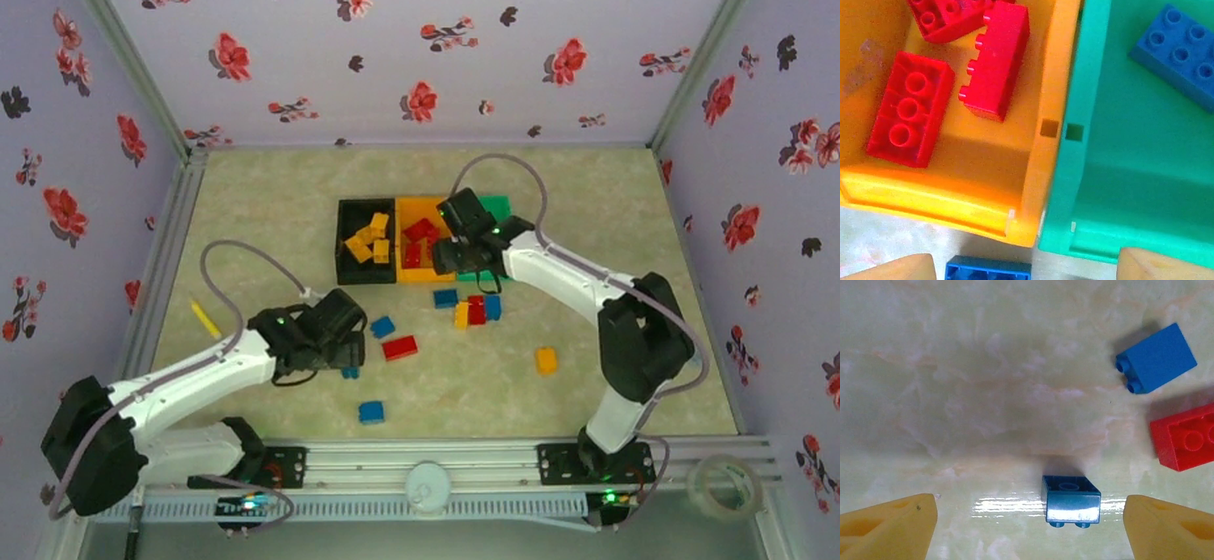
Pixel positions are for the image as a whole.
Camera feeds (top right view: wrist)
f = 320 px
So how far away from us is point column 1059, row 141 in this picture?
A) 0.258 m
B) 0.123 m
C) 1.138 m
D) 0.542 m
B
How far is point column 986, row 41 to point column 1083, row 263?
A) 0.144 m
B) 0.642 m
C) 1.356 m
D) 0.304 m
A
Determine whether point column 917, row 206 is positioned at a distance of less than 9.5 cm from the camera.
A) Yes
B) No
B
